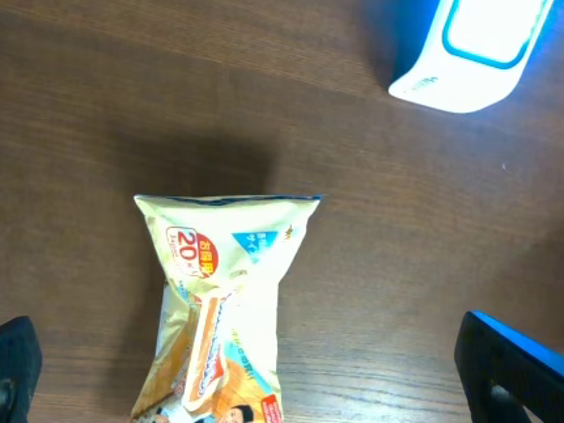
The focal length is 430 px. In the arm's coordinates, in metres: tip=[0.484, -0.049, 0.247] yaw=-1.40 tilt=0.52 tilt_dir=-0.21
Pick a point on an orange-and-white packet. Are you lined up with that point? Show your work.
Orange-and-white packet: pixel (228, 239)
Going straight down, the gripper lands at: (195, 254)
Offset right in the image: about 0.018 m
Offset up in the image: about 0.009 m
Image right, in the arm's axes = (cos(yaw), sin(yaw)) = (cos(-1.40), sin(-1.40)) = (0.170, -0.985)
Image up, in the arm's axes = (-sin(yaw), cos(yaw)) = (0.985, 0.170)
Move = offset right * image right + offset up * image up = 0.018 * (0.170, -0.985) + 0.009 * (0.985, 0.170) = (0.012, -0.016) m
Target = tip + move = (0.484, -0.049) + (0.012, -0.016) = (0.496, -0.065) m
Length of the move = sqrt(0.012^2 + (-0.016)^2) = 0.02000 m
Lined up (within 0.02 m)? 0.02000 >= 0.02, so no
